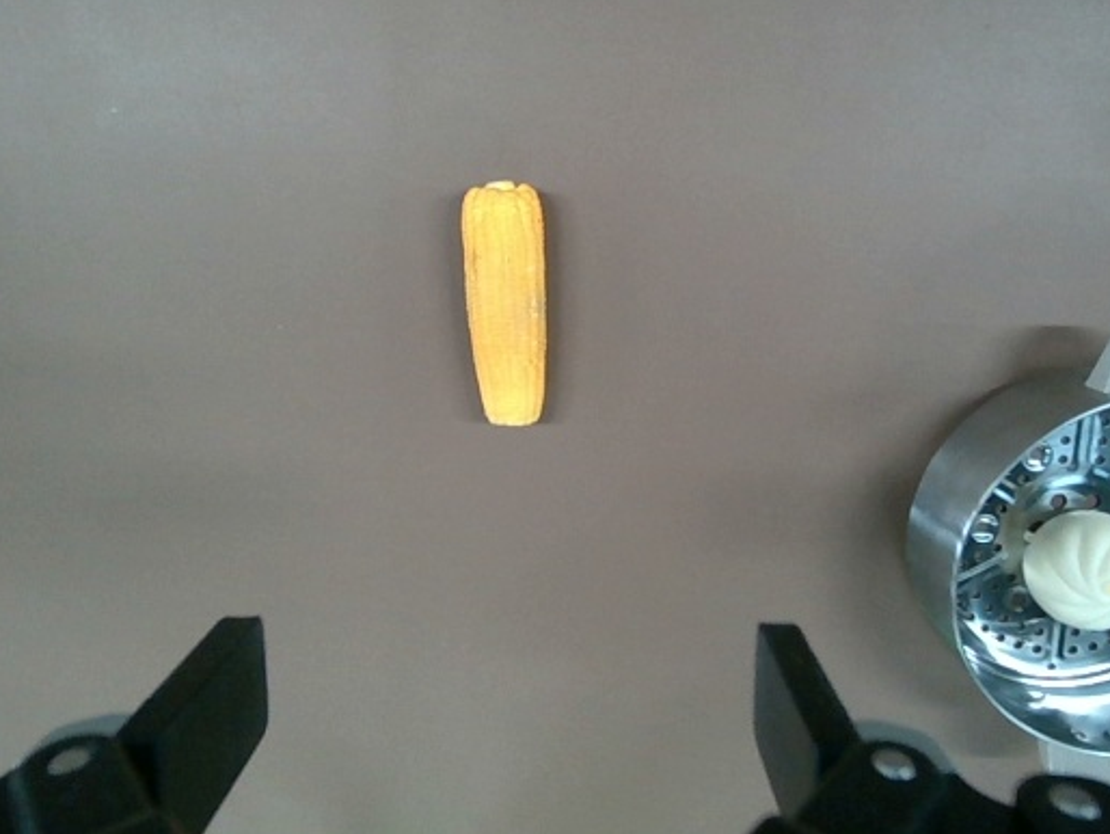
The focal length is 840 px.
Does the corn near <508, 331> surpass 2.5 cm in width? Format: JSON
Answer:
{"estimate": true}
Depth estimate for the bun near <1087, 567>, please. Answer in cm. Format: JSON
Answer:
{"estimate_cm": 54.0}
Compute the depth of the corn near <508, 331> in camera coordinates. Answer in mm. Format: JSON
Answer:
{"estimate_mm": 526}
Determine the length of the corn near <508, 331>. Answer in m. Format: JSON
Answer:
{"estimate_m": 0.157}
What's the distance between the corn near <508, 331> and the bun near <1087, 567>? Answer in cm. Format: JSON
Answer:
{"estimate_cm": 40.6}
